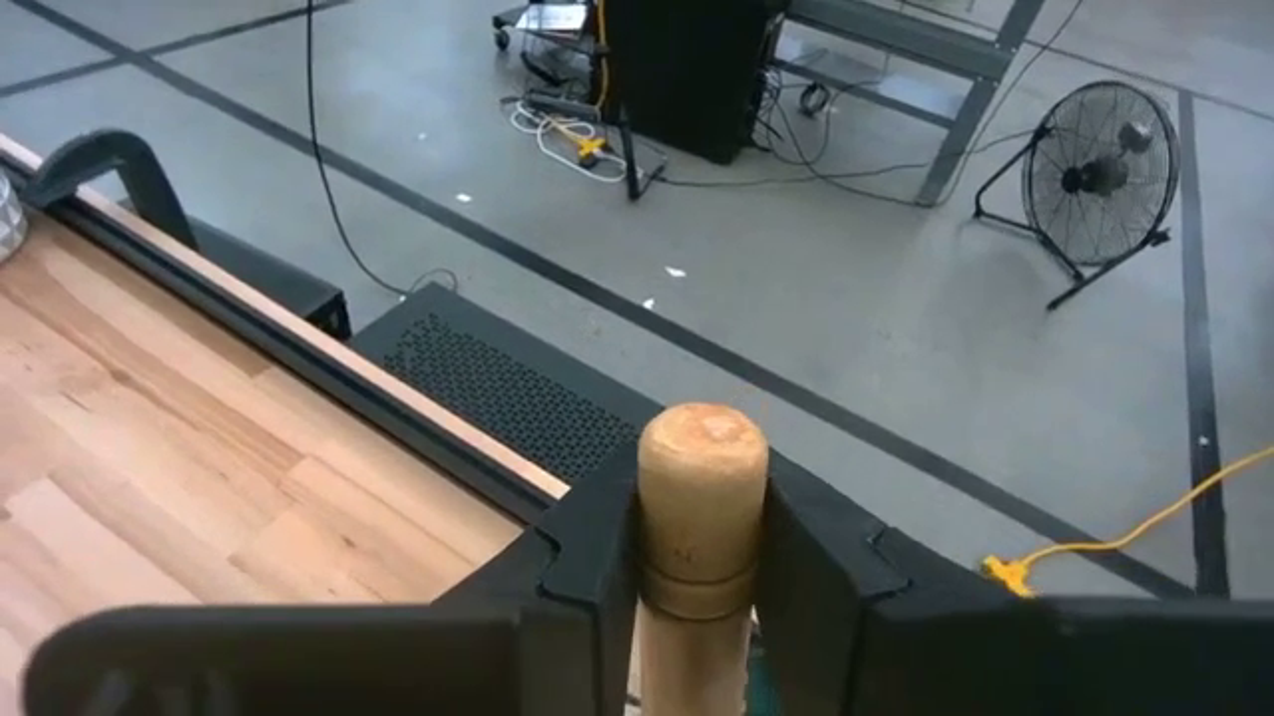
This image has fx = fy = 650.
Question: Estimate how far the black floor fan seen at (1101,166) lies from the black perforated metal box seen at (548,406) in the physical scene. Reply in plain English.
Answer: Around 2083 mm.

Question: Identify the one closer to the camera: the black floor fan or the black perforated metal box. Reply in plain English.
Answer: It looks like the black perforated metal box is nearer.

